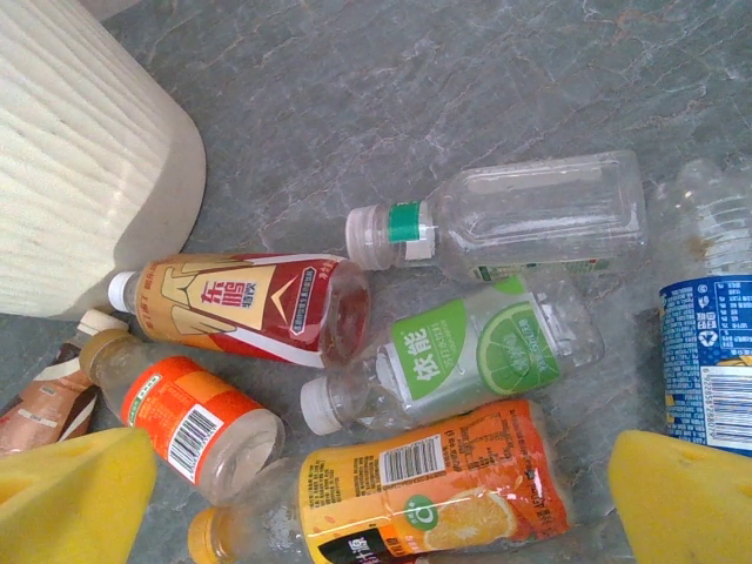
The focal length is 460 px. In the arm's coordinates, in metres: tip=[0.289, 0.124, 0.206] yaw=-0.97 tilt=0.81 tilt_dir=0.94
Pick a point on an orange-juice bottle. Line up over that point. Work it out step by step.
Orange-juice bottle: at (468, 481)
Where the gripper would land: (476, 434)
Error right in the image ≈ -0.004 m
Error up in the image ≈ -0.020 m
Image right, in the arm's axes = (cos(yaw), sin(yaw)) = (cos(-0.97), sin(-0.97)) = (0.565, -0.825)
Image up, in the arm's axes = (-sin(yaw), cos(yaw)) = (0.825, 0.565)
Move = error right × image right + error up × image up = -0.004 × (0.565, -0.825) + (-0.020) × (0.825, 0.565) = (-0.019, -0.008) m
New position = tip + move = (0.289, 0.124) + (-0.019, -0.008) = (0.270, 0.116) m
Length of the move = √((-0.019)² + (-0.008)²) = 0.021 m
Lined up before moving (within 0.02 m)? 0.021 ≥ 0.02, so no
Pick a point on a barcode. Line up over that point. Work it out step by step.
Barcode: at (418, 458)
Where the gripper would land: (476, 434)
Error right in the image ≈ -0.029 m
Error up in the image ≈ -0.012 m
Image right, in the arm's axes = (cos(yaw), sin(yaw)) = (cos(-0.97), sin(-0.97)) = (0.565, -0.825)
Image up, in the arm's axes = (-sin(yaw), cos(yaw)) = (0.825, 0.565)
Move = error right × image right + error up × image up = -0.029 × (0.565, -0.825) + (-0.012) × (0.825, 0.565) = (-0.026, 0.017) m
New position = tip + move = (0.289, 0.124) + (-0.026, 0.017) = (0.263, 0.141) m
Length of the move = √((-0.026)² + 0.017²) = 0.031 m
Lined up before moving (within 0.02 m)? 0.031 ≥ 0.02, so no
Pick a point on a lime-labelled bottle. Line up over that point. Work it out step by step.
Lime-labelled bottle: at (502, 341)
Where the gripper would land: (476, 434)
Error right in the image ≈ 0.015 m
Error up in the image ≈ 0.043 m
Image right, in the arm's axes = (cos(yaw), sin(yaw)) = (cos(-0.97), sin(-0.97)) = (0.565, -0.825)
Image up, in the arm's axes = (-sin(yaw), cos(yaw)) = (0.825, 0.565)
Move = error right × image right + error up × image up = 0.015 × (0.565, -0.825) + 0.043 × (0.825, 0.565) = (0.044, 0.012) m
New position = tip + move = (0.289, 0.124) + (0.044, 0.012) = (0.333, 0.136) m
Length of the move = √(0.044² + 0.012²) = 0.046 m
Lined up before moving (within 0.02 m)? 0.046 ≥ 0.02, so no
